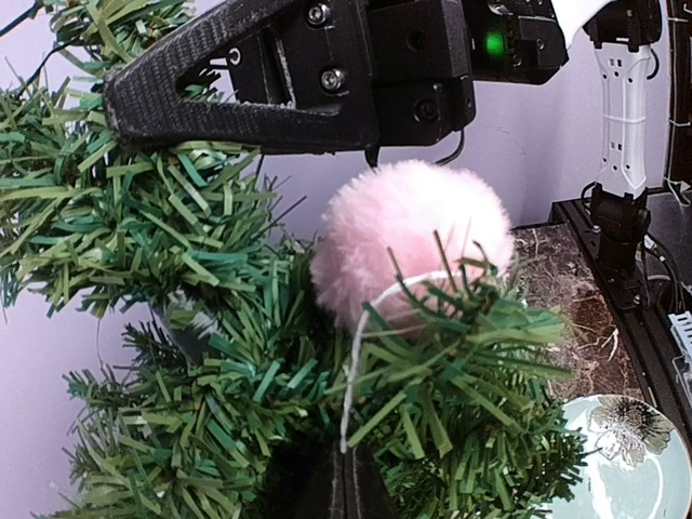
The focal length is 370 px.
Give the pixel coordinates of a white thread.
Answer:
(349, 378)

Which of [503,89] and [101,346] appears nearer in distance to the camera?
[101,346]

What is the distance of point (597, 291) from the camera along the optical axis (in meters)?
0.454

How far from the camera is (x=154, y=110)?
7.3cm

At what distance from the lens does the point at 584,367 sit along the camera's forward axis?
0.374 meters

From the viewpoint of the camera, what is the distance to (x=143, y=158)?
0.257ft

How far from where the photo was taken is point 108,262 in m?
0.077

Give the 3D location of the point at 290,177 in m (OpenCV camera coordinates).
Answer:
(-0.094, -0.168, 0.737)

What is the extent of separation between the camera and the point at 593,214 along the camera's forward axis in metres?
0.431

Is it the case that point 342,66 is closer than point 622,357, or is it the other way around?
point 342,66

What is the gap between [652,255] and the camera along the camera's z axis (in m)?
0.440

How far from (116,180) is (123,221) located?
10mm

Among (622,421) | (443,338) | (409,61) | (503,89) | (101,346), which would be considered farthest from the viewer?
(503,89)

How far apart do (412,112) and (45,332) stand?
0.542 metres

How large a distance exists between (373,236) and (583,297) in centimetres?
51.0

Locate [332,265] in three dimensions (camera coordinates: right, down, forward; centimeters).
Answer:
(-0.1, 0.1, 9.3)

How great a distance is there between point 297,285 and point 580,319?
48.3 centimetres

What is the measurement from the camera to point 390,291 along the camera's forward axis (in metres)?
0.085
